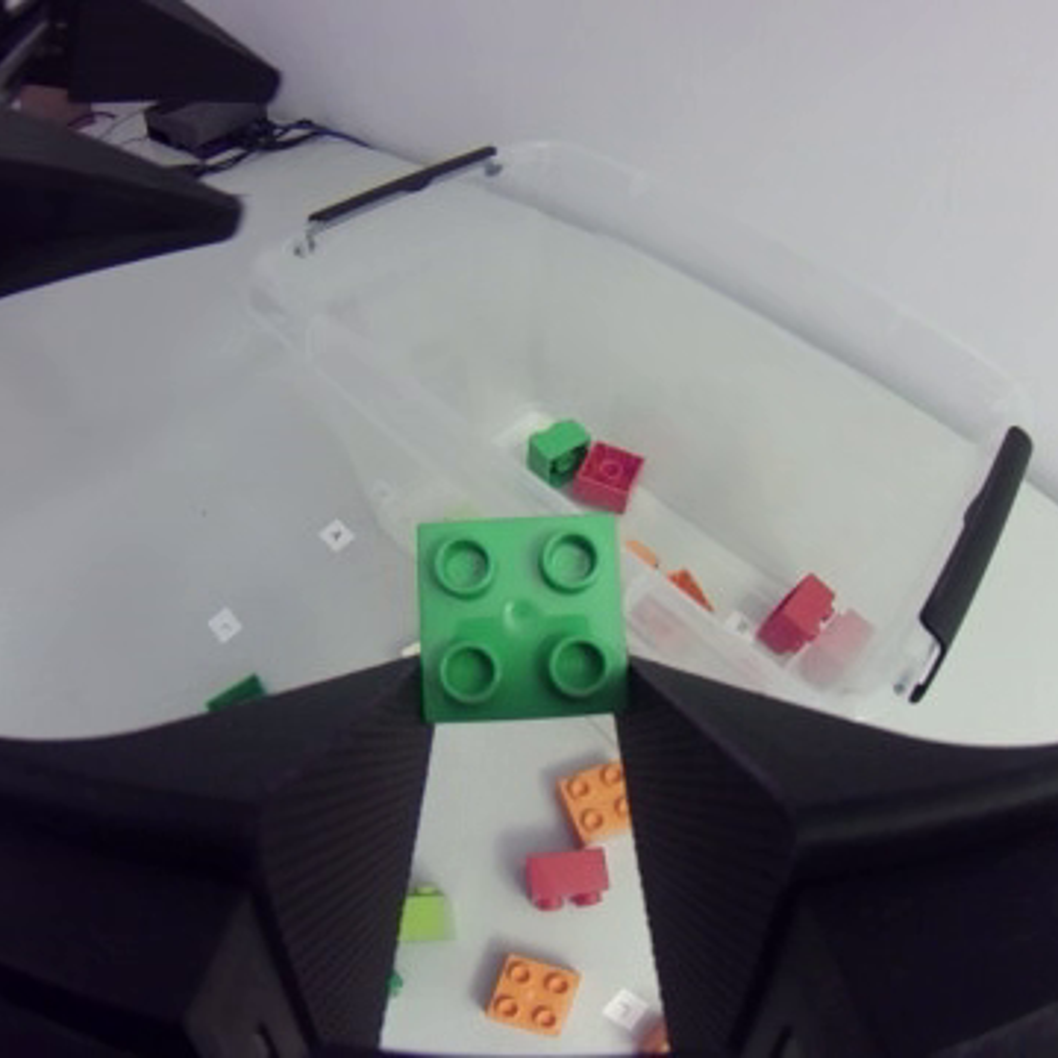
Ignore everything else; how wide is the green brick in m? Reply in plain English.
It measures about 0.030 metres.
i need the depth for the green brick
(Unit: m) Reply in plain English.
Somewhere near 0.097 metres.
